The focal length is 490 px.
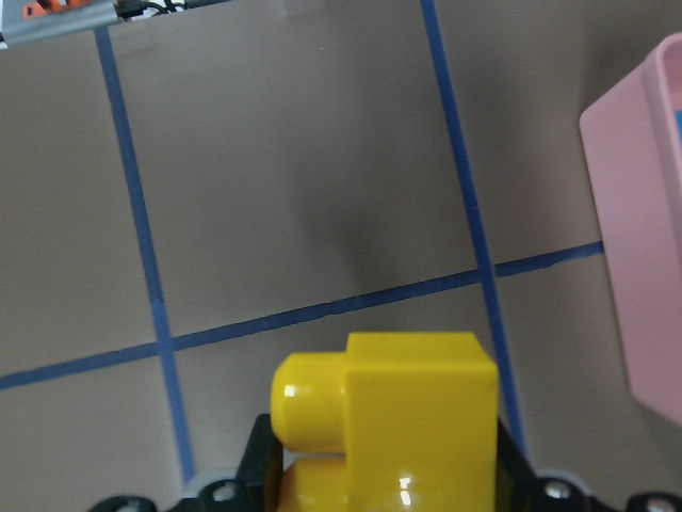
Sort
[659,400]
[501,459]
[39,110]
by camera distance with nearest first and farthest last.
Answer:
[501,459], [659,400], [39,110]

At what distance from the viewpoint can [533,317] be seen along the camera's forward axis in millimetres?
370

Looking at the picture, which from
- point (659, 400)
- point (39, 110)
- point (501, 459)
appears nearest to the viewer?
point (501, 459)

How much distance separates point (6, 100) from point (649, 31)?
0.48 meters

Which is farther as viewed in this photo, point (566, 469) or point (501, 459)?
point (566, 469)

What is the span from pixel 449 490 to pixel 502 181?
0.29m

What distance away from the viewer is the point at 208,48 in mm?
364

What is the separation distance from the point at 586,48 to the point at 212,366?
1.210 ft

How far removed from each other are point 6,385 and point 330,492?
0.32 m

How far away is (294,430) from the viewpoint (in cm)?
12.7

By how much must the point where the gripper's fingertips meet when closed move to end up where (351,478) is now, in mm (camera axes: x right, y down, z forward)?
(-11, -3, -38)

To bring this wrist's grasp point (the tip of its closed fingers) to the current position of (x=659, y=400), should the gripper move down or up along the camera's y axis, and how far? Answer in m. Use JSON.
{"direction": "down", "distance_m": 0.039}

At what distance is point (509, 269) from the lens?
14.57 inches

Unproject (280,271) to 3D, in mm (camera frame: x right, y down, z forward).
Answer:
(-46, 10, 362)

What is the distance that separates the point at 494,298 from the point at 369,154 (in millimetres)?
143

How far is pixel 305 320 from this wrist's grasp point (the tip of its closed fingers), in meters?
0.21

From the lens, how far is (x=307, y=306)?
0.36m

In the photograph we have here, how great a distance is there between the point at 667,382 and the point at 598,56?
0.797ft

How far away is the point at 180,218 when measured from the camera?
359 millimetres

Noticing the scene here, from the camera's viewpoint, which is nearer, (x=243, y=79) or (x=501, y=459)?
(x=501, y=459)

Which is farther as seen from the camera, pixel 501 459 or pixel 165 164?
pixel 165 164

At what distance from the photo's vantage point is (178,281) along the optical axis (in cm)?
35.8

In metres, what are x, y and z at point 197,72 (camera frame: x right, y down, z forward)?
(-0.107, -0.137, 0.363)

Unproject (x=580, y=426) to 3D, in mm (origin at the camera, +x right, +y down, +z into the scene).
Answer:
(178, 126, 370)

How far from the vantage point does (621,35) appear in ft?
1.24

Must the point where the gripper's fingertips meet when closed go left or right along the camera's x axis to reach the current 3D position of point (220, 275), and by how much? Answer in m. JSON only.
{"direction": "left", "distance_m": 0.102}

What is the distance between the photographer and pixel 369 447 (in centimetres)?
12.0
